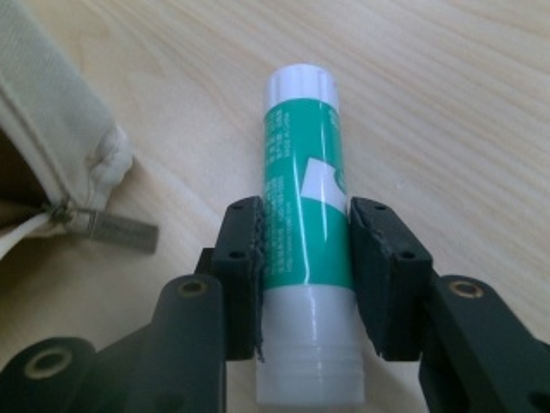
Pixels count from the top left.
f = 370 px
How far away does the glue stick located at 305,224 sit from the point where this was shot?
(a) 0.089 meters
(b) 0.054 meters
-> (a) 0.089 meters
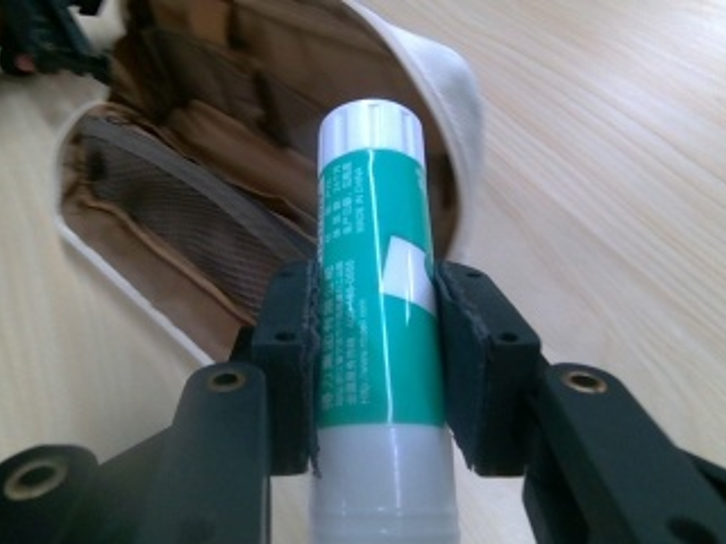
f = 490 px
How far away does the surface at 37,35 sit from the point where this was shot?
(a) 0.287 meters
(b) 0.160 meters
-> (a) 0.287 meters
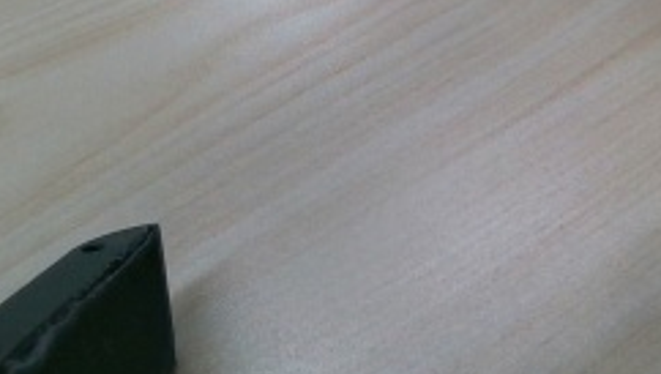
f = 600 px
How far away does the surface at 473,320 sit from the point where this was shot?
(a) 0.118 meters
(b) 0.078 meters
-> (a) 0.118 meters
